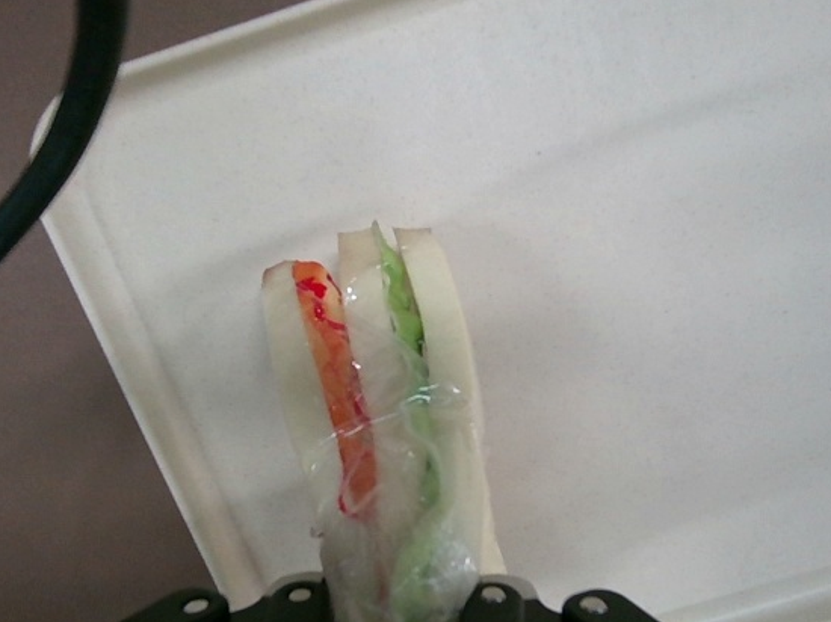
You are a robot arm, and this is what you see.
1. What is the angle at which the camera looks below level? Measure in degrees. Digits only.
80
